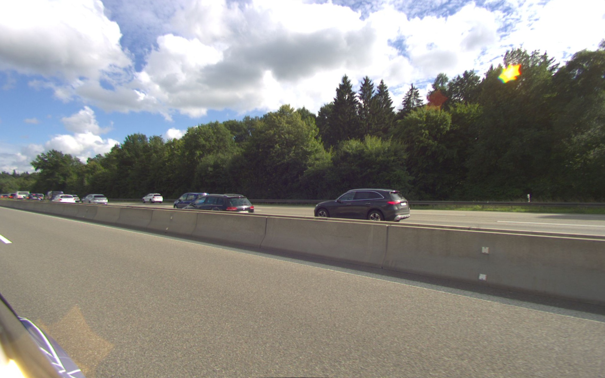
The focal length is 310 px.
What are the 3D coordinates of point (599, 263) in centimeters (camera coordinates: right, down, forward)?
(399, 97, 415)

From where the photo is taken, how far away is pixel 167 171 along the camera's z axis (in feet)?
230

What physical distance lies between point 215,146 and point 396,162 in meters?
38.2

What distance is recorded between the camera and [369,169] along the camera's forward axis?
40.6 meters

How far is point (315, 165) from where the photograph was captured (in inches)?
1870

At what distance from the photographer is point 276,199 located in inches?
1907

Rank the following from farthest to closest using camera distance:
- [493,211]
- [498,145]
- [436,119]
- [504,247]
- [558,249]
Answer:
[436,119], [498,145], [493,211], [504,247], [558,249]

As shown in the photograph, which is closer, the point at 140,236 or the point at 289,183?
the point at 140,236

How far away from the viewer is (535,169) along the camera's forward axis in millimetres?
36213

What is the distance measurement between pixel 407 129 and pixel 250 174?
2583 centimetres

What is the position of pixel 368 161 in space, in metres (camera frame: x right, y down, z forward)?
(8.69, -3.22, 38.66)

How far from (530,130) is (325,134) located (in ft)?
151

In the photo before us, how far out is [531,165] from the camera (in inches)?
1392

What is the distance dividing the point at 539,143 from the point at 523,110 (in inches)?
171

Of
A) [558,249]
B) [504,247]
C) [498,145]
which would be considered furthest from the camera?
[498,145]

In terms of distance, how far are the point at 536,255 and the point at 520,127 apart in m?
46.2

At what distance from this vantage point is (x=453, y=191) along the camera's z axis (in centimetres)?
4427

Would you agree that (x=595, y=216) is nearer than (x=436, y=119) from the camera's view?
Yes

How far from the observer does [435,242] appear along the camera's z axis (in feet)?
18.1

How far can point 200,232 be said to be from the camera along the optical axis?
10.3 meters

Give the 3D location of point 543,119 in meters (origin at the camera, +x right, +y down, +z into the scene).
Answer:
(29.94, -8.08, 38.33)

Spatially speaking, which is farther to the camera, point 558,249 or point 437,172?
point 437,172

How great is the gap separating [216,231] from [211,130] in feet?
182
